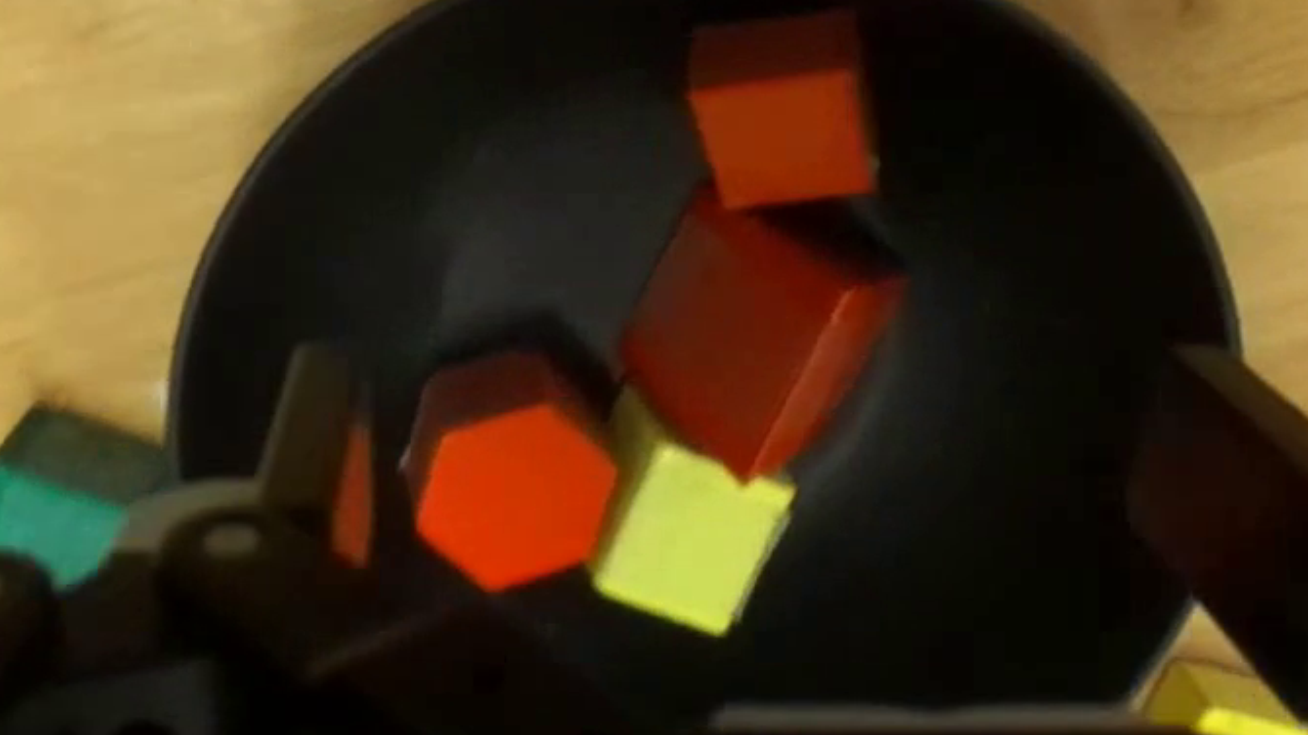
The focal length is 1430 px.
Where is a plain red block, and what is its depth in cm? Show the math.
Position in the image: (788, 143)
Edge pixels: (768, 20), (792, 204)
Span in pixels = √((792 − 768)² + (204 − 20)²) = 186 px
Actual span ≈ 3.4 cm
Depth = focal length × actual span / span in pixels = 1430 × 3.4 / 186 = 26.1 cm
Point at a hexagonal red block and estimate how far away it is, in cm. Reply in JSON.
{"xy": [515, 499], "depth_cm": 26.9}
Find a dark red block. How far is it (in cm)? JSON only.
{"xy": [722, 331], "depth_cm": 27.0}
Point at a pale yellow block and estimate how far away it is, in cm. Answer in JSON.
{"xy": [697, 538], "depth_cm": 27.3}
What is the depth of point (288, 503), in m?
0.124
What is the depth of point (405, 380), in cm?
29.0
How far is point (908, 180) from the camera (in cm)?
26.8
